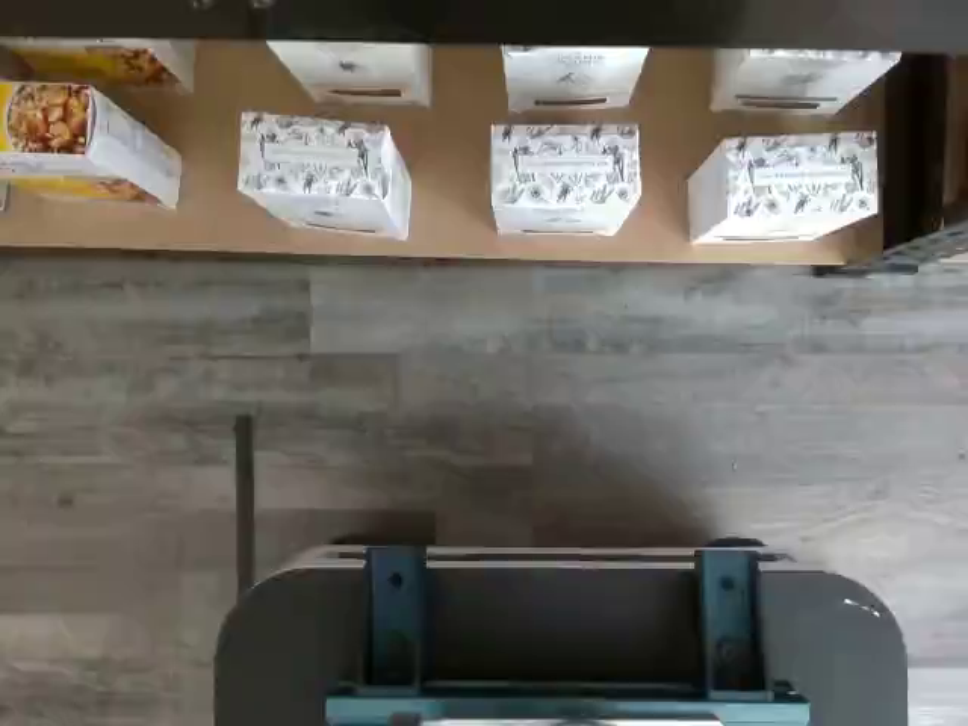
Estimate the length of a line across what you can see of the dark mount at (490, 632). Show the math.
Actual size ≈ 49.9 cm
Opposite edges: (220, 632), (900, 632)
Size in pixels = 900 - 220 = 680 px
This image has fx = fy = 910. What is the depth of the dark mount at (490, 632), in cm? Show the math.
Distance from the camera = focal length × actual size / size in pixels = 910 × 49.9 / 680 = 66.8 cm
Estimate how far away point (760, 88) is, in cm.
85.5
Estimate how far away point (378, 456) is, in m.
1.013
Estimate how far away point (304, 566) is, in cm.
68.8
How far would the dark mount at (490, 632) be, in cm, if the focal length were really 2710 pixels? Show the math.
Distance from the camera = focal length × actual size / size in pixels = 2710 × 49.9 / 680 = 198.9 cm
